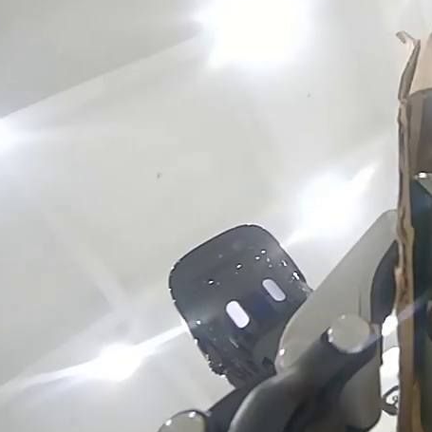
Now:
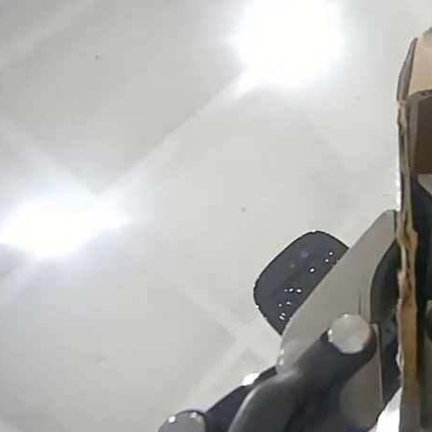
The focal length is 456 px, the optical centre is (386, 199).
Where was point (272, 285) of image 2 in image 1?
[191, 272]
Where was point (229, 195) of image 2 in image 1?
[150, 158]
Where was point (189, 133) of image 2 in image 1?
[124, 82]
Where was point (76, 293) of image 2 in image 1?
out of view
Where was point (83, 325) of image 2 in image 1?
out of view
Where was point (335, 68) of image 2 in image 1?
[295, 62]
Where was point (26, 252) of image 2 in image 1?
out of view
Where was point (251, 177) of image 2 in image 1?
[179, 146]
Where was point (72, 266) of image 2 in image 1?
out of view
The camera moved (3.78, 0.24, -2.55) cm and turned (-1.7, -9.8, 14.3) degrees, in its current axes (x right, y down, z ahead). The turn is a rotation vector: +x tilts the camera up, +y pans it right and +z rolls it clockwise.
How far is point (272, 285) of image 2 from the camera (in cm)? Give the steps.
Same point in image 1: (191, 272)
Lens distortion: too large to triangulate
Estimated depth ≈ 64.8 cm
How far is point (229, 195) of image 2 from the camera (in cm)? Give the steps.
Same point in image 1: (150, 158)
Lens distortion: too large to triangulate
Estimated depth ≈ 342.0 cm
